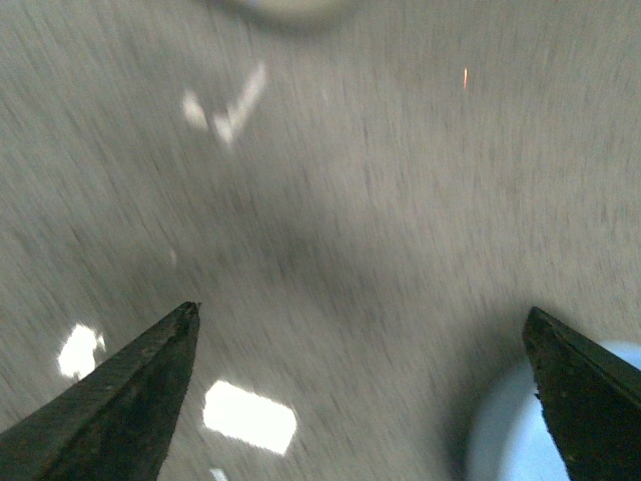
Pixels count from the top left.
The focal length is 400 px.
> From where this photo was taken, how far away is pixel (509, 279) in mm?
253 mm
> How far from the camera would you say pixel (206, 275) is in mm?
191 mm
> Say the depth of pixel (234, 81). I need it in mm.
212 mm
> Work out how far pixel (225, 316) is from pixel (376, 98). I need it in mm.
156 mm
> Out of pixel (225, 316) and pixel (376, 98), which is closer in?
Pixel (225, 316)
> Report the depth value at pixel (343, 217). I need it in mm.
221 mm
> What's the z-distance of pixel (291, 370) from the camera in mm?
196 mm
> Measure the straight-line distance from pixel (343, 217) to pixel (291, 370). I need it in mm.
85 mm
